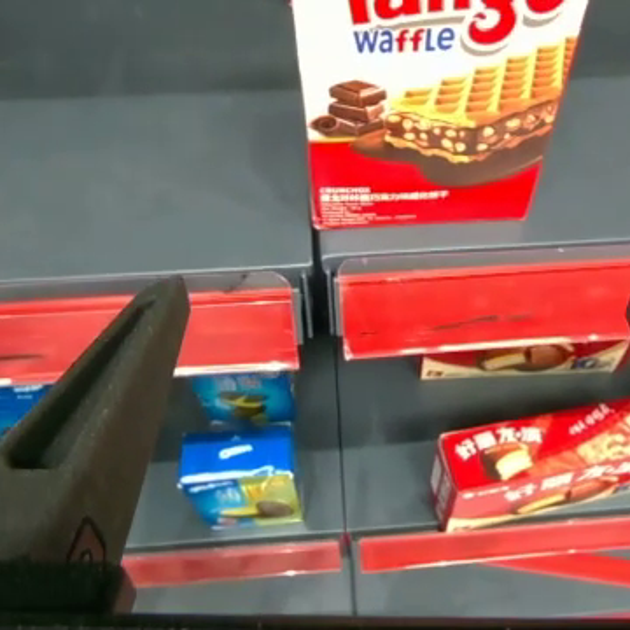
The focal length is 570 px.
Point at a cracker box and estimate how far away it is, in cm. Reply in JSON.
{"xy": [434, 76], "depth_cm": 19.8}
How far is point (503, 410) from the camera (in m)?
0.647
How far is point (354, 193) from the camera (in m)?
0.238
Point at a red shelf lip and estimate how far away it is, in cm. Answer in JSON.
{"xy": [422, 312], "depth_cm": 25.0}
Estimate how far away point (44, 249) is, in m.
0.252
